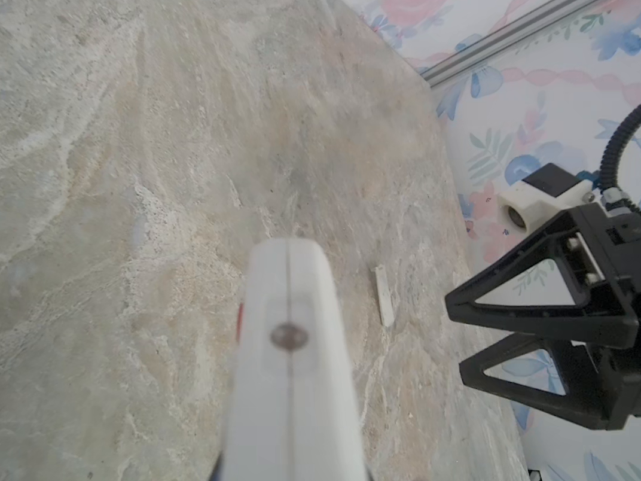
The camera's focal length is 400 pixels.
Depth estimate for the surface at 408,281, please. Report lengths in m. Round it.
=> Roughly 0.52 m.
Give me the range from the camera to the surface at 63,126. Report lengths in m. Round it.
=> Approximately 0.21 m.
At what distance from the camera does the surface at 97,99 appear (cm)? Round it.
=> About 23 cm.
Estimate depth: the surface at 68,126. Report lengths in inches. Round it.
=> Depth: 8 in.
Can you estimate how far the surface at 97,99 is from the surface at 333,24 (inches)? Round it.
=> 15 in or so.
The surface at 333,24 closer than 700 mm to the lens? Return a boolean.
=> true
